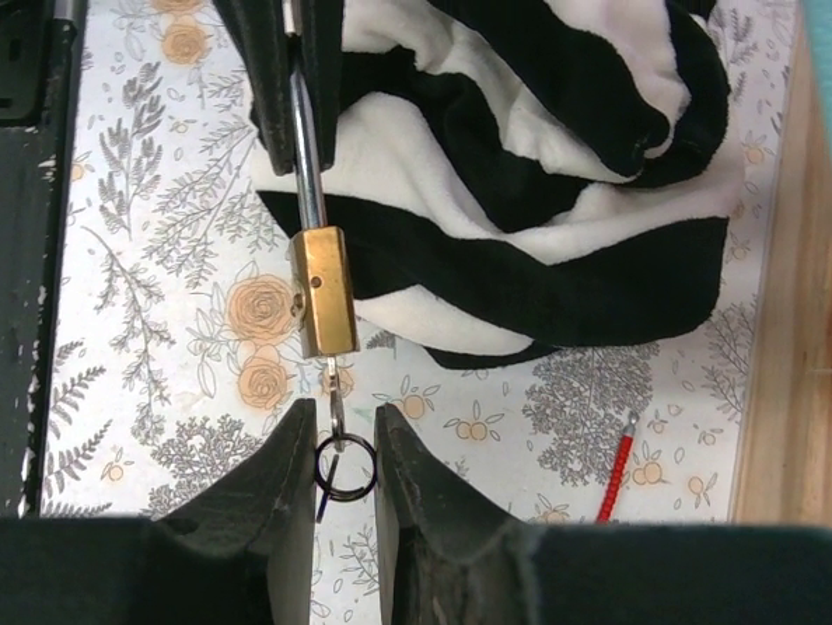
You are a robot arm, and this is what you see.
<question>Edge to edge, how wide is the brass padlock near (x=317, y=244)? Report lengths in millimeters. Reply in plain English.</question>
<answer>The breadth of the brass padlock near (x=317, y=244) is about 11 millimeters.</answer>
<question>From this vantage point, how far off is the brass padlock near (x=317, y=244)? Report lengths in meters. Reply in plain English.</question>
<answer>The distance from the camera to the brass padlock near (x=317, y=244) is 0.122 meters.</answer>
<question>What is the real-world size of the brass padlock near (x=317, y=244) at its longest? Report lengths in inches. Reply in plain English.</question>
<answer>Measured along its longest side, the brass padlock near (x=317, y=244) is about 1.0 inches.</answer>
